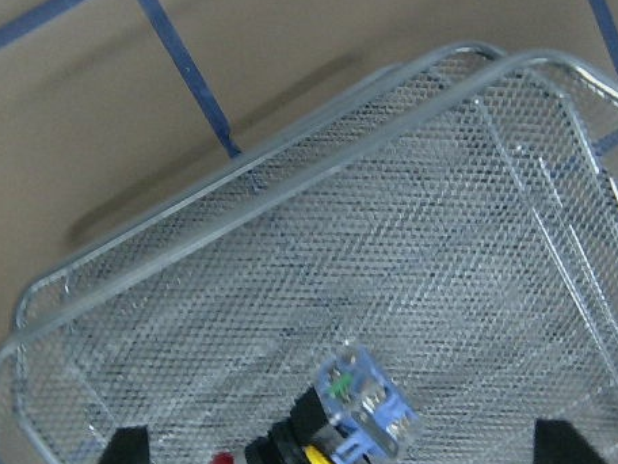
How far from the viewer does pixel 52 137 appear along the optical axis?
36.1cm

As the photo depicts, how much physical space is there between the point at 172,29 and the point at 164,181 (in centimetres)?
8.8

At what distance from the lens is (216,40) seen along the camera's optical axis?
1.178ft

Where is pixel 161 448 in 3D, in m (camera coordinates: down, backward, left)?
(0.133, -0.391, 0.091)

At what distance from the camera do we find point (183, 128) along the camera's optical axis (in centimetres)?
37.0

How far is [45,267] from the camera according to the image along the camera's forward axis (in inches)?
14.98

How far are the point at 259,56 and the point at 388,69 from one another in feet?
0.253

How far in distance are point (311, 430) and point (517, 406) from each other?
18.9 cm

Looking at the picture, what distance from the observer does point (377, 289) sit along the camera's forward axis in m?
0.388

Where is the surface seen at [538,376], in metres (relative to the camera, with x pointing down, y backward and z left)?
(0.091, -0.406, -0.145)

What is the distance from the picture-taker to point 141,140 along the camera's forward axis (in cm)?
36.8

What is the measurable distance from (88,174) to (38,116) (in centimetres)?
4.3

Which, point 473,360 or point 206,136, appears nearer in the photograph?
point 206,136

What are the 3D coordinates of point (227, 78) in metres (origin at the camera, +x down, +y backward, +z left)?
(-0.090, -0.366, 0.048)

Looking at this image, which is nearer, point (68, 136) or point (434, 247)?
point (68, 136)

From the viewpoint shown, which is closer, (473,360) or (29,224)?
(29,224)

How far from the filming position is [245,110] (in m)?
0.372

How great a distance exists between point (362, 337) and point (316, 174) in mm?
190

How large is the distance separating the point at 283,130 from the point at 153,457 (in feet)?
0.707

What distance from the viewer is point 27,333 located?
228 millimetres

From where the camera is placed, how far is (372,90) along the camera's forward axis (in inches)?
11.17
